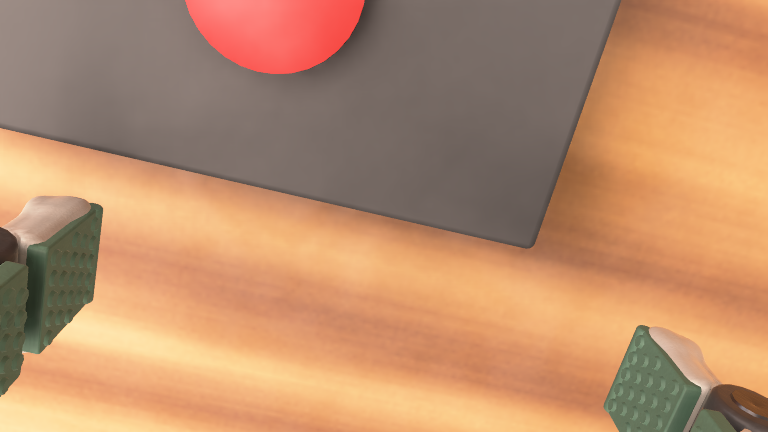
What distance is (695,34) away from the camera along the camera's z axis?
17.2 centimetres

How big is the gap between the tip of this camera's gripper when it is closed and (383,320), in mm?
52

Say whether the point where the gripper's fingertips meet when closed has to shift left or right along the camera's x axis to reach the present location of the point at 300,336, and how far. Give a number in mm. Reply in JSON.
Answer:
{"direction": "left", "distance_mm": 21}

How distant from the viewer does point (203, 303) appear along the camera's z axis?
0.643 feet

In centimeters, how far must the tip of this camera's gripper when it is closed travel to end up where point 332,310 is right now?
5.1

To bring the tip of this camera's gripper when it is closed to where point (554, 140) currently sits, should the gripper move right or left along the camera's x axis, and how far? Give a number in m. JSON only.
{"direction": "right", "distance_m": 0.041}

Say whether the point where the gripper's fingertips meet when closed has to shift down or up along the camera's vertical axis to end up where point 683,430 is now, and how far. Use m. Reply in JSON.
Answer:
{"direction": "down", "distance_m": 0.021}

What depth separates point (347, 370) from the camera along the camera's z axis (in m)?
0.205

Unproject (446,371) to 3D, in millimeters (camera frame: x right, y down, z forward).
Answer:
(19, 47, 205)

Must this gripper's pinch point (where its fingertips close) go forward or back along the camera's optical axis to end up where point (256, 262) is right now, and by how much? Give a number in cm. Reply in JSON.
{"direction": "forward", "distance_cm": 4.3}

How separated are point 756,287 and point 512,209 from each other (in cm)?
9.2

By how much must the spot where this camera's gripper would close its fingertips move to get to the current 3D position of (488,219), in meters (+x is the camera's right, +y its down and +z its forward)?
(0.027, -0.020, 0.008)

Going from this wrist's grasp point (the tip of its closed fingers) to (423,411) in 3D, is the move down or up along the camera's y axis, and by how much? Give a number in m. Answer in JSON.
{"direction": "down", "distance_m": 0.040}

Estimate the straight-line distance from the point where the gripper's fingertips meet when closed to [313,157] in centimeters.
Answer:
3.6

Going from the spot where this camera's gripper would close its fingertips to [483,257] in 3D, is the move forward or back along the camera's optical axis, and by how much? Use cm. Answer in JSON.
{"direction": "forward", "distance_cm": 4.4}

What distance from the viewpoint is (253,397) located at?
207 millimetres

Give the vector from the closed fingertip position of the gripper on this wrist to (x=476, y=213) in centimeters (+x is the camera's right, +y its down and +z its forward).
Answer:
(2.5, -2.1, 0.7)

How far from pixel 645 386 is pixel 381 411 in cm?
9.2

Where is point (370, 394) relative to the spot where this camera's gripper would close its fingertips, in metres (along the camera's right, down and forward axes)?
(-0.001, 0.034, 0.060)

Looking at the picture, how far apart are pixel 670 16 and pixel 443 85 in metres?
0.068
